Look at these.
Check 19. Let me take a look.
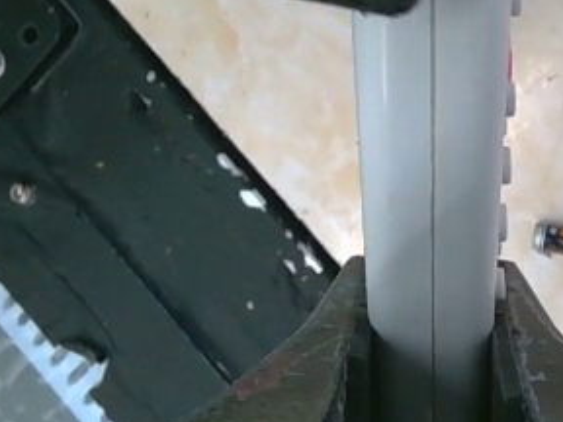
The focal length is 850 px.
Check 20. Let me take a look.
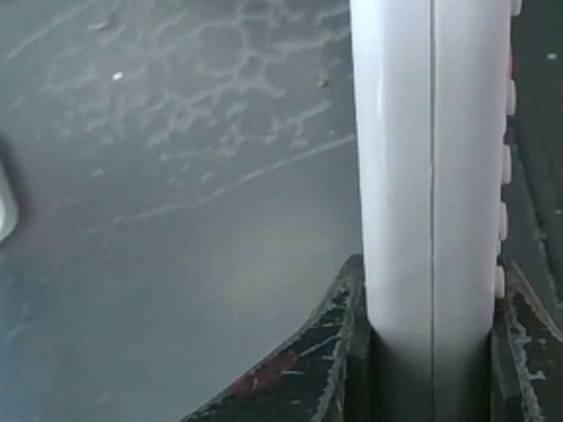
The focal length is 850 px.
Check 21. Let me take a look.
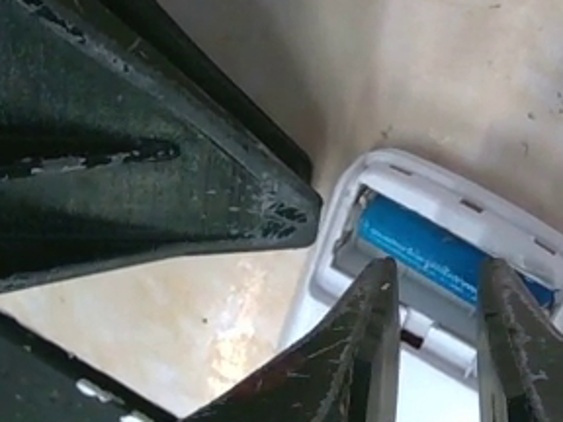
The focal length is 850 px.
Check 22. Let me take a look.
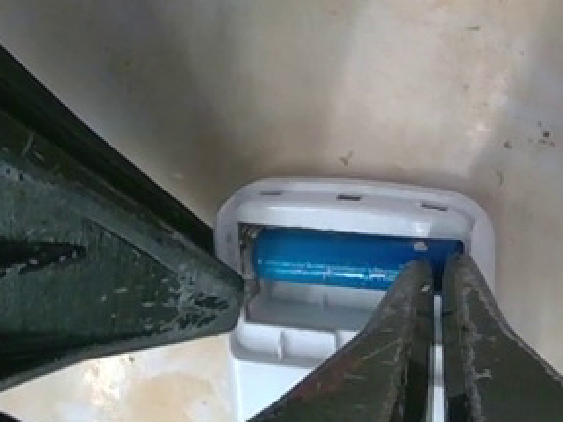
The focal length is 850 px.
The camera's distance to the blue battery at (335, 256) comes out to 16.2 centimetres.
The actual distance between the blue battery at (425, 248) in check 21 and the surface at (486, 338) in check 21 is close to 5.6 centimetres.
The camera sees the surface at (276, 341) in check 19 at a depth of 34.5 centimetres.
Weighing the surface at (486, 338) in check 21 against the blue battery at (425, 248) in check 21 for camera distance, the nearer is the surface at (486, 338) in check 21.
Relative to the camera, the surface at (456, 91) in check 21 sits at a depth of 16.7 centimetres.
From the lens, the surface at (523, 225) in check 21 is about 15.8 centimetres away.
